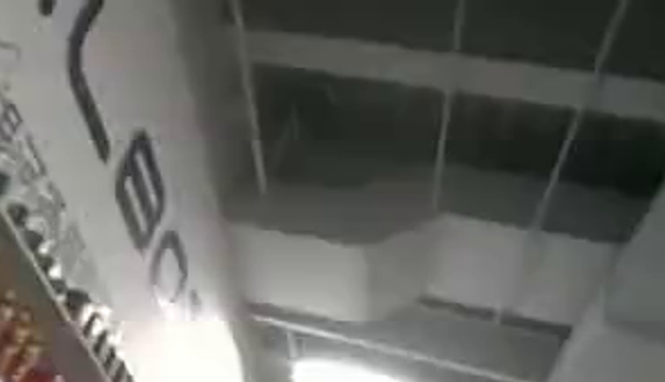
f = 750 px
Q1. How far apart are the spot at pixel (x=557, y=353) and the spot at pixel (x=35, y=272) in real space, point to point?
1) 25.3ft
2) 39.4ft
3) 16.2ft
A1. 3)

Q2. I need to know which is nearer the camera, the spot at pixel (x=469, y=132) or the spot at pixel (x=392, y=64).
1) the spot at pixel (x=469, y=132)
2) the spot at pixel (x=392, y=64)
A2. 2)

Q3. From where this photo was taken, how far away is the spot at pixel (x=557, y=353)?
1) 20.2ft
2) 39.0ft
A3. 1)

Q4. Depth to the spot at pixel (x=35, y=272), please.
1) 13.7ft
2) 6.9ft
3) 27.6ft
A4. 2)

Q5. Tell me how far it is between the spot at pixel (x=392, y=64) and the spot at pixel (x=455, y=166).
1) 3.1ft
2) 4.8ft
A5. 2)

